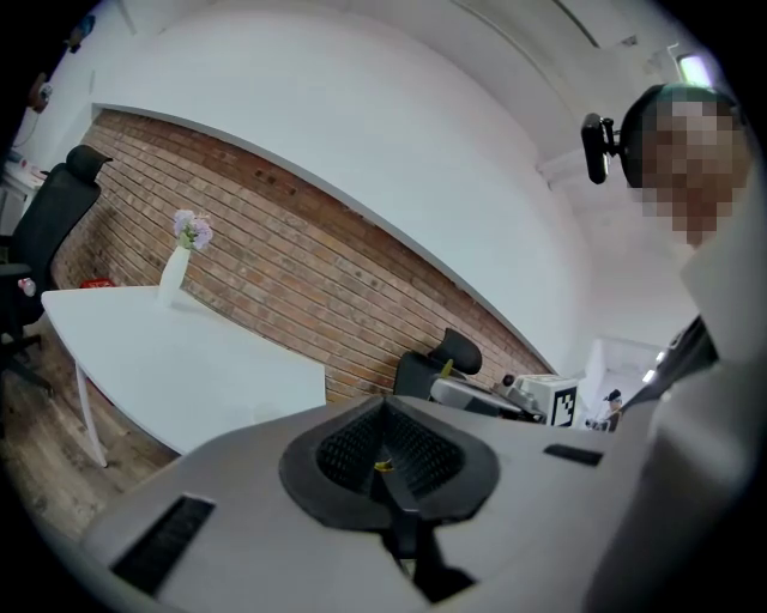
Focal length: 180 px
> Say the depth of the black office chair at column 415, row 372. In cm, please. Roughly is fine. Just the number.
85
